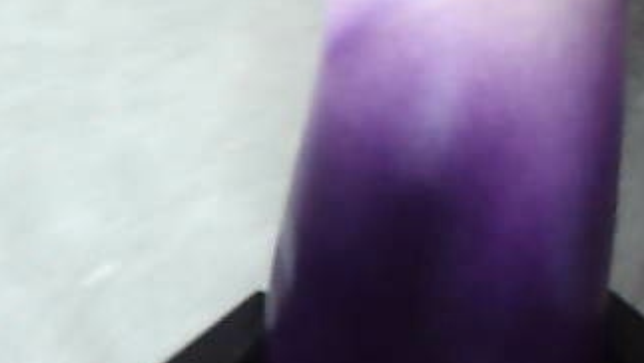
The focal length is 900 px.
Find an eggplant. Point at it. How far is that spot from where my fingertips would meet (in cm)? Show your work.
Where the fingertips would meet: at (431, 319), depth ≈ 12.3 cm
Eggplant: at (459, 224), depth ≈ 8.4 cm
Forward = object depth − fingertip depth = 8.4 − 12.3 = -3.9 cm
Right of the fingertips ≈ 0.2 cm
Down from the fingertips ≈ -1.8 cm
Total distance = √(forward² + right² + down²) = √((-3.9)² + 0.2² + (-1.8)²) = 4.3 cm
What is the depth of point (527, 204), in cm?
8.5
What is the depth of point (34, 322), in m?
0.19
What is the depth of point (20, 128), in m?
0.18
